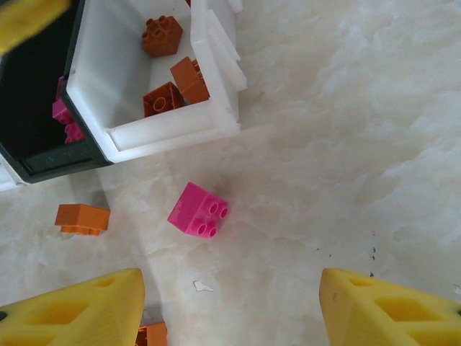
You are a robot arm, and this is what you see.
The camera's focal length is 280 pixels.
<question>If the two vertical halves of the frame changed places, would the orange lego at (79, 219) be found to the left of the centre line?</question>
<answer>No.</answer>
<question>If the image is turned a quarter turn counterclockwise, does the orange lego at (79, 219) end up lower or higher than the pink lego at (197, 214)?</question>
<answer>Lower.</answer>
